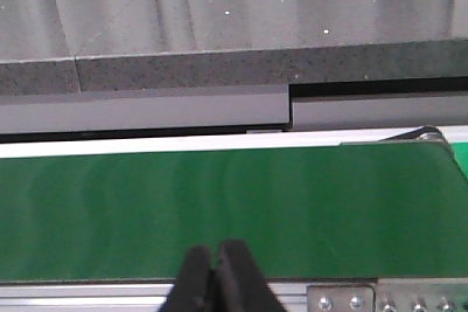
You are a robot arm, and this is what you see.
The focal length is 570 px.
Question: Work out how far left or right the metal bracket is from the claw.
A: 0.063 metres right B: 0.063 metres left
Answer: A

